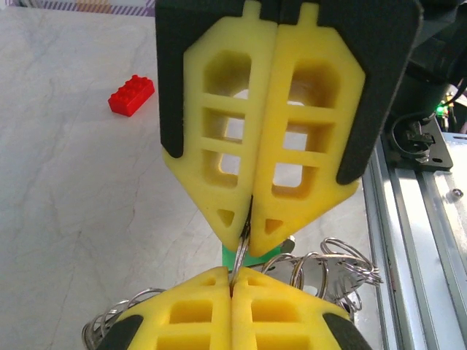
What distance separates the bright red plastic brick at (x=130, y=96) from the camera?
38.3 centimeters
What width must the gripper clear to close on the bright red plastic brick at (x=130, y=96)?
3.5 centimeters
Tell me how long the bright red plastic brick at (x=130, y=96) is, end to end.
6.6 centimeters
